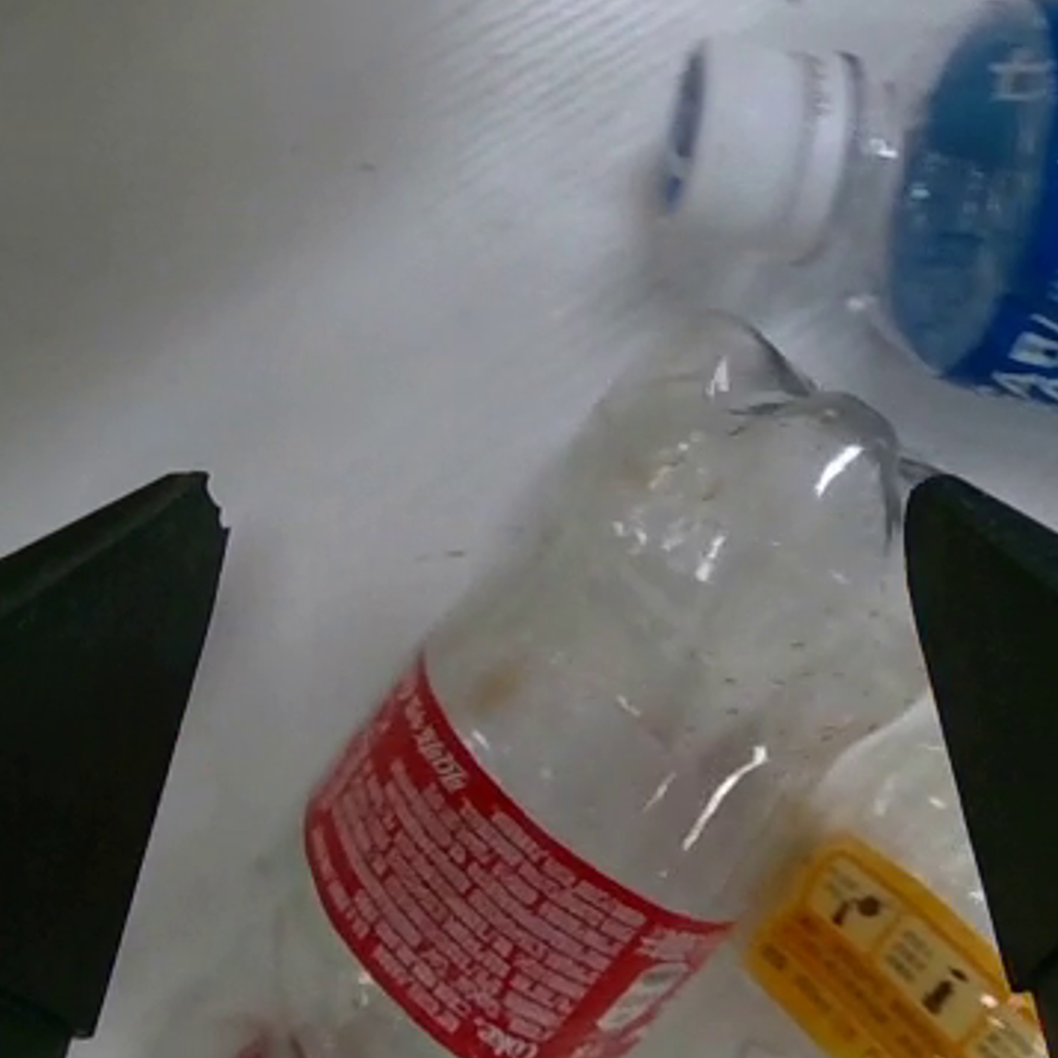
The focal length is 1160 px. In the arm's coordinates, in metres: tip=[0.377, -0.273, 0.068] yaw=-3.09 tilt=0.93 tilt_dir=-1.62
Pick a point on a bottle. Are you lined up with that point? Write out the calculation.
Bottle: pixel (546, 828)
Spot straight below the gripper: (530, 477)
Gap right in the image: about -0.002 m
Gap up in the image: about -0.040 m
Image right, in the arm's axes = (cos(yaw), sin(yaw)) = (cos(-3.09), sin(-3.09)) = (-0.999, -0.052)
Image up, in the arm's axes = (-sin(yaw), cos(yaw)) = (0.052, -0.999)
Move = gap right * image right + gap up * image up = -0.002 * (-0.999, -0.052) + (-0.040) * (0.052, -0.999) = (0.000, 0.040) m
Goal = tip + move = (0.377, -0.273) + (0.000, 0.040) = (0.377, -0.233) m
Length of the move = sqrt(0.000^2 + 0.040^2) = 0.040 m
Lined up (within 0.02 m)? 0.040 >= 0.02, so no
